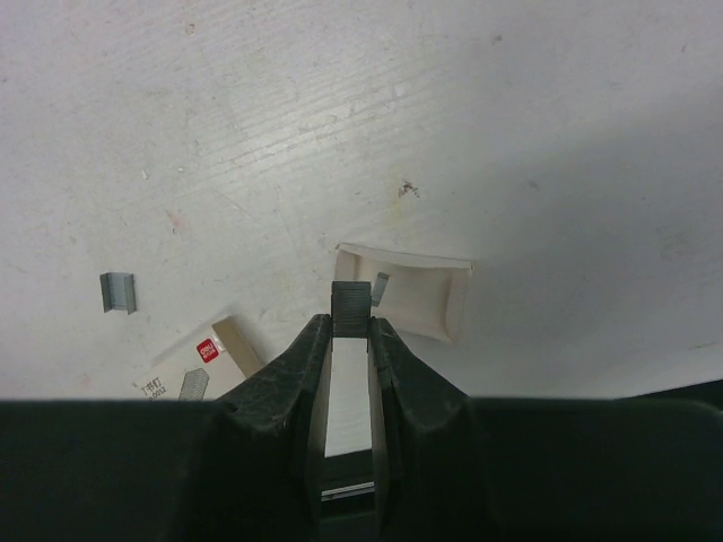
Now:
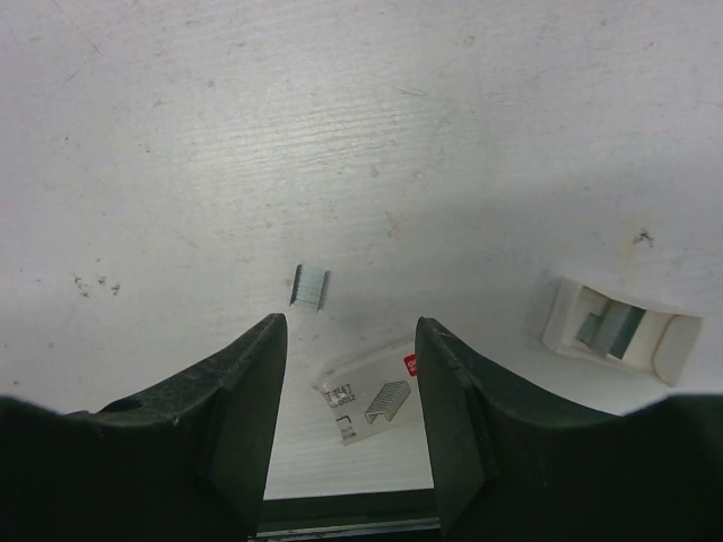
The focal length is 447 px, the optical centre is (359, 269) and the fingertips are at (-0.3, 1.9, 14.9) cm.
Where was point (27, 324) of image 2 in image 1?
out of view
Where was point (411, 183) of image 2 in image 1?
[179, 179]
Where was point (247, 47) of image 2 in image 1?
[11, 81]
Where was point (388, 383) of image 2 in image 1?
[188, 372]
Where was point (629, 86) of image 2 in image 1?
[350, 37]
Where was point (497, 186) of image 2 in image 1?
[255, 166]
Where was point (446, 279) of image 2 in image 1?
[234, 264]
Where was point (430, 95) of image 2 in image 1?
[172, 90]
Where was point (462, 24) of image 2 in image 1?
[180, 13]
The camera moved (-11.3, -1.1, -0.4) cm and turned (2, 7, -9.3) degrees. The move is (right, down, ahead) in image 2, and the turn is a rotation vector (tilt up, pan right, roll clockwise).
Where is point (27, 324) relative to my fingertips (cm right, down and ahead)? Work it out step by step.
Match in image 1: out of view, so can't triangulate
Estimated depth ≈ 21.0 cm
Right of the camera ≈ -15.8 cm
Down from the camera ≈ 2.6 cm
From the fingertips = (right, down, depth) - fingertips = (-15.8, 2.6, 21.0) - (-0.3, 1.9, 14.9) = (-15.5, 0.7, 6.1) cm
Is that point where the fingertips would close? no
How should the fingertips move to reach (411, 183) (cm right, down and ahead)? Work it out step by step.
Match in image 1: (179, 179)
Lens distortion: small
Corrected for the turn = (179, 179) rotated by (-2, -7, 9.3) degrees = (131, 157)
Shift in x = 131 - 411 = -280 px
Pixels from centre = 131 - 359 = -228 px
Depth = (focal length * move right - pixels from centre * move ahead) / shift = (447 * (-11.3) - (-228) * (-0.4)) / (-280) = (-5051.1 - 91.2) / (-280) = -5142.3 / (-280) = 18.4 cm
Right of the camera = (x - centre x) * depth / focal length = (411 - 359) * 18.4 / 447 = 2.1 cm
Down from the camera = (y - centre y) * depth / focal length = (183 - 269) * 18.4 / 447 = -3.5 cm
From the fingertips = (right, down, depth) - fingertips = (2.1, -3.5, 18.4) - (-0.3, 1.9, 14.9) = (2.4, -5.4, 3.5) cm
Is that point where the fingertips would close? no
